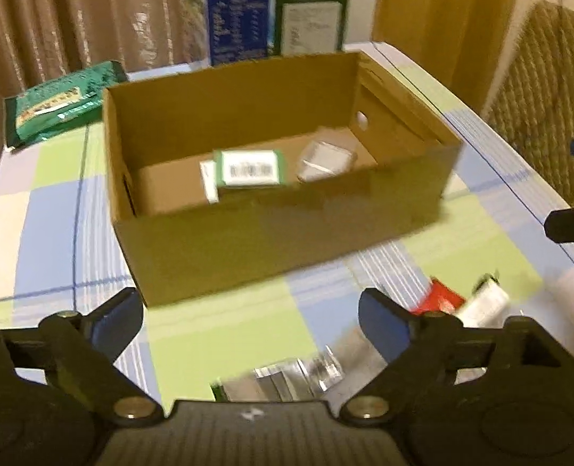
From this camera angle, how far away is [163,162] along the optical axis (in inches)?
19.30

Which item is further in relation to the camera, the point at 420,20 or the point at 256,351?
the point at 420,20

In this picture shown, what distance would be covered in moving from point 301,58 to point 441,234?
0.27 m

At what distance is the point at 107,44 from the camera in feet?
4.14

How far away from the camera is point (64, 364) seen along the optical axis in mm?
71

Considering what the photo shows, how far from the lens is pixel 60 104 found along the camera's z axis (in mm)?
499

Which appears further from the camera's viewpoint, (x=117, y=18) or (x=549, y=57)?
(x=117, y=18)

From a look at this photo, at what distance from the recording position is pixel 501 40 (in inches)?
36.99

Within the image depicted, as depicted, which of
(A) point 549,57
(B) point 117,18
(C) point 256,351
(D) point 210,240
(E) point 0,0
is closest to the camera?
(D) point 210,240

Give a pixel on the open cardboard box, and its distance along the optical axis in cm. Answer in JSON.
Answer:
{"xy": [255, 241], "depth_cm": 33.8}

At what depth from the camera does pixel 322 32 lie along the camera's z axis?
0.54m

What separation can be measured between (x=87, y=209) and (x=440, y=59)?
2.961 feet

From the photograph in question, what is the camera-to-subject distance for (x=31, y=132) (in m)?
0.49

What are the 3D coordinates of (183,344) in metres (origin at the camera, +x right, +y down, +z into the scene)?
(-0.092, 0.103, 0.344)

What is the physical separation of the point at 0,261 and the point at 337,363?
38.0 cm

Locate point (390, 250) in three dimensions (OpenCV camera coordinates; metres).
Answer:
(0.115, 0.020, 0.435)

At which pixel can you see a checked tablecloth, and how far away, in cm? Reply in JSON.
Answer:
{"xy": [58, 230], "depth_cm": 41.1}

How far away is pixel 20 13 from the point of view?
3.285 feet

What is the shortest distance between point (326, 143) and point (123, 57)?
1.19 metres
